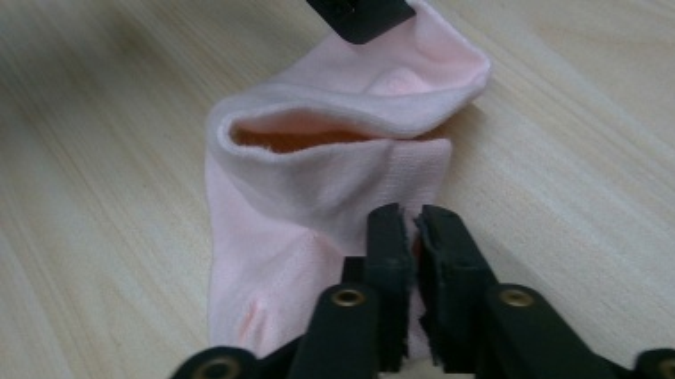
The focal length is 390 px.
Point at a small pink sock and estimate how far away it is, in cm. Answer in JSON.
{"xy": [312, 162], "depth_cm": 9.3}
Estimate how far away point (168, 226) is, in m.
0.14
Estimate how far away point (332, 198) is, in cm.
9.9
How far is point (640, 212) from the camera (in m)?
0.12
